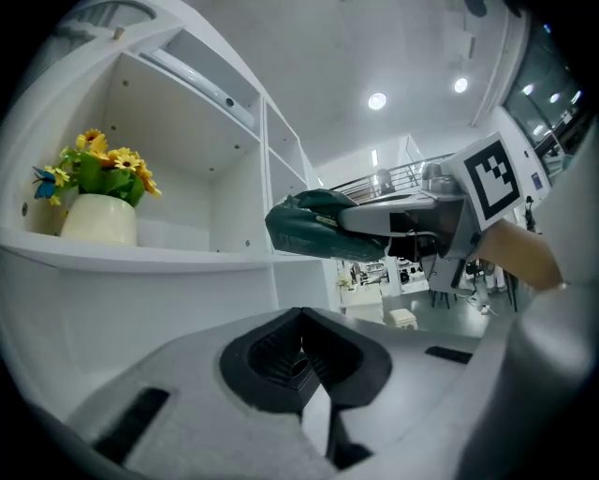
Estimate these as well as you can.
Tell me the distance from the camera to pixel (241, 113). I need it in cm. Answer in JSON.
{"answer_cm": 26.9}

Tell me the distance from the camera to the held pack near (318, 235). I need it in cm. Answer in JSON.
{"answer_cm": 16.7}

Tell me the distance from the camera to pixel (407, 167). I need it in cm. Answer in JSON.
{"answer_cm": 342.7}

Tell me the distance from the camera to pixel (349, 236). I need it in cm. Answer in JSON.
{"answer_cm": 16.0}

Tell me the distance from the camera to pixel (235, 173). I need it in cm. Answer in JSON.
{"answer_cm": 37.1}

